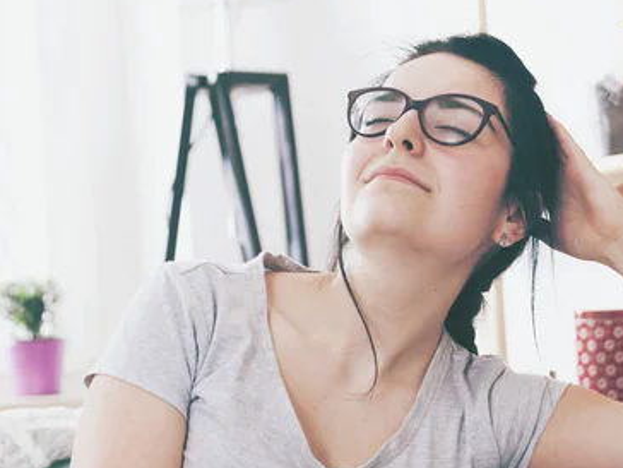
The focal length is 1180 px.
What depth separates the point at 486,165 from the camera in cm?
129

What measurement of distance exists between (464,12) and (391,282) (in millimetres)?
1487

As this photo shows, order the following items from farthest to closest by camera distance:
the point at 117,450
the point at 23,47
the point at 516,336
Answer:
the point at 23,47 → the point at 516,336 → the point at 117,450

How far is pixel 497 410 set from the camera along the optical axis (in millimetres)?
1298

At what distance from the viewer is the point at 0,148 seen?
305cm

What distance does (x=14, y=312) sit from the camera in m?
2.69

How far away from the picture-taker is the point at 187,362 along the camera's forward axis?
1.22 meters

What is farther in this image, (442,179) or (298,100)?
(298,100)

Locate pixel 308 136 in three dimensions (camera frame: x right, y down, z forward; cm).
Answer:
(-1, -26, 315)

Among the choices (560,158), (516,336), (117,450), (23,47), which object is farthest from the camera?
(23,47)

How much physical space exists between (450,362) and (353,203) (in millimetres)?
245

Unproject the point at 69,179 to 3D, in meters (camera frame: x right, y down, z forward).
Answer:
(-0.64, -0.15, 3.12)

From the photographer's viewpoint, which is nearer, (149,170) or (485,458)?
(485,458)

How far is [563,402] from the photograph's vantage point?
132cm

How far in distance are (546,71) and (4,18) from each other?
1434mm

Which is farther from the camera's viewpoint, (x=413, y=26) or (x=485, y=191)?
(x=413, y=26)

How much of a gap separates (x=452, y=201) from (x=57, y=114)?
6.73 feet

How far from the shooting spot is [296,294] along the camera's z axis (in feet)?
4.36

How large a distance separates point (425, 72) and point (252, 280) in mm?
301

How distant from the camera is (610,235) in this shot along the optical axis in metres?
1.41

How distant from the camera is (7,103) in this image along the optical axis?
3.07m

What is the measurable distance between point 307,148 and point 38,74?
0.73m

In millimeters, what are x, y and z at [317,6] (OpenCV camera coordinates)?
(16, -610, 3173)
